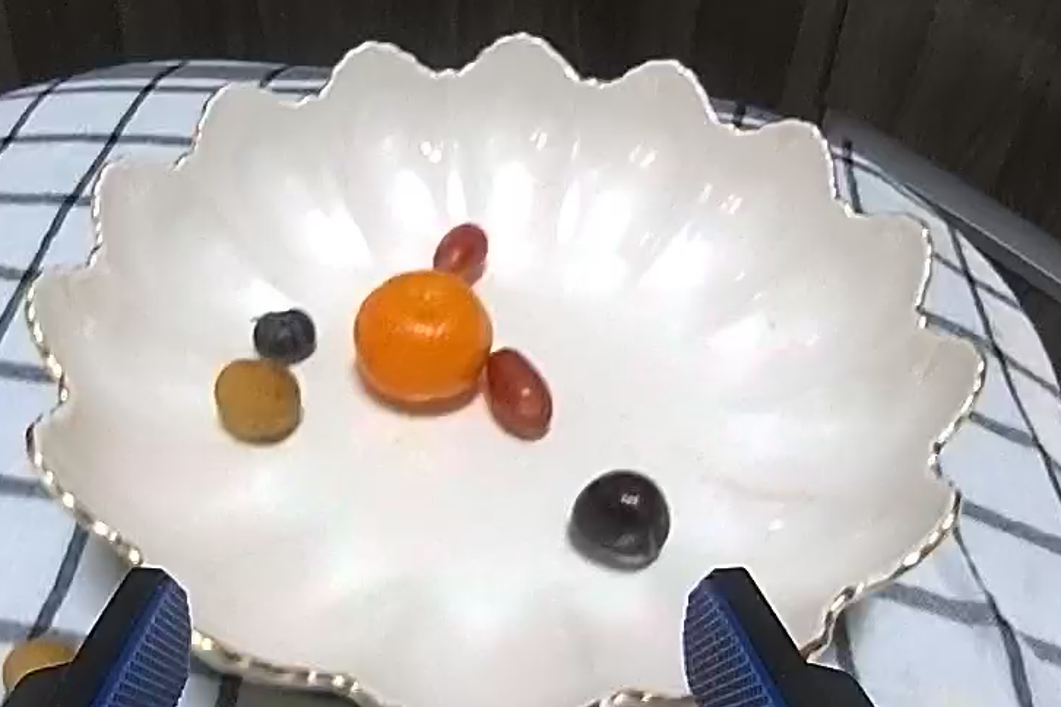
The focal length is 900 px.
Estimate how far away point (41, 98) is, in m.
0.465
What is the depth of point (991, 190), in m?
0.500
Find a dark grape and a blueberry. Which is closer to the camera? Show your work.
Dark grape: at (618, 522), depth ≈ 24.7 cm
Blueberry: at (282, 335), depth ≈ 31.1 cm
Compare the depths: 24.7 < 31.1
Closer: dark grape
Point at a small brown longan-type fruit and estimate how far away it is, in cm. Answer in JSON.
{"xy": [257, 400], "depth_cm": 27.8}
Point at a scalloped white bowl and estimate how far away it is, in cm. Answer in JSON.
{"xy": [864, 266], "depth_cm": 28.9}
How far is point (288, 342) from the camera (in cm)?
31.1
